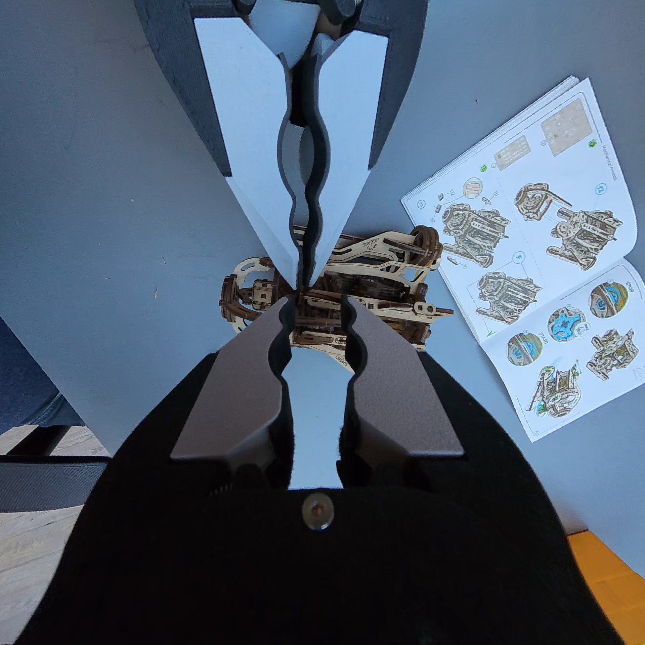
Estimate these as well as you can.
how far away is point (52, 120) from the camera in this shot 183 mm
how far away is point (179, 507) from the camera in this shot 54 mm
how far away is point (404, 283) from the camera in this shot 189 mm
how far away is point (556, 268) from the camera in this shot 226 mm
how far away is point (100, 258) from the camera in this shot 214 mm
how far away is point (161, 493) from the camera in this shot 56 mm
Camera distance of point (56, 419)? 382 mm
